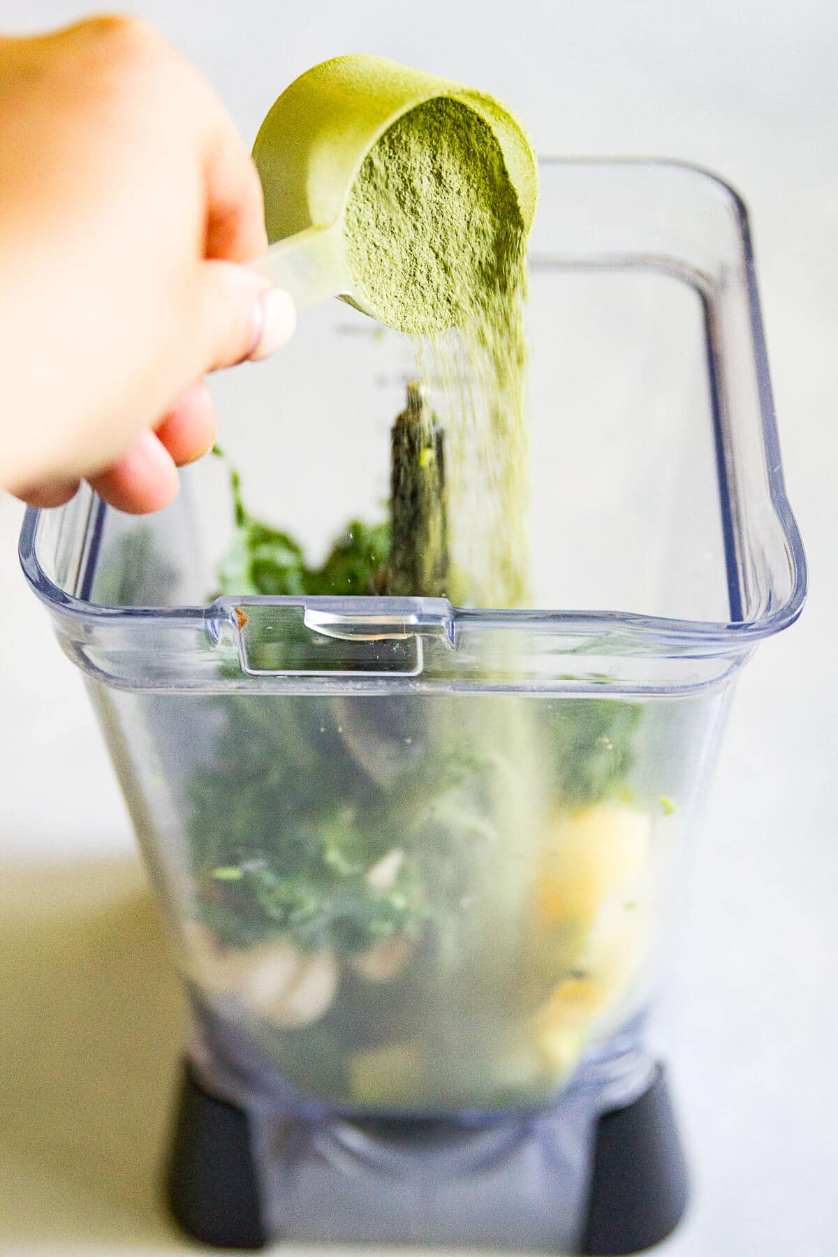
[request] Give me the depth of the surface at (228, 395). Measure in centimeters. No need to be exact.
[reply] 59
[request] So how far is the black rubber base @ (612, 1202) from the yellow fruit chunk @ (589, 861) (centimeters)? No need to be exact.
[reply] 12
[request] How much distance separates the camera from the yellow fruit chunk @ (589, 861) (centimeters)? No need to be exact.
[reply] 47
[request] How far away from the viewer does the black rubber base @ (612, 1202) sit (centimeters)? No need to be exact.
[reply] 53
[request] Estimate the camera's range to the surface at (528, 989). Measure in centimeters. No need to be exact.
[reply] 50
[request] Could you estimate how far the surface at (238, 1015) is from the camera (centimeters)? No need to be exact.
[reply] 52
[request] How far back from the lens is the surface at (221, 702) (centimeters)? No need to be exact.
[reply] 45
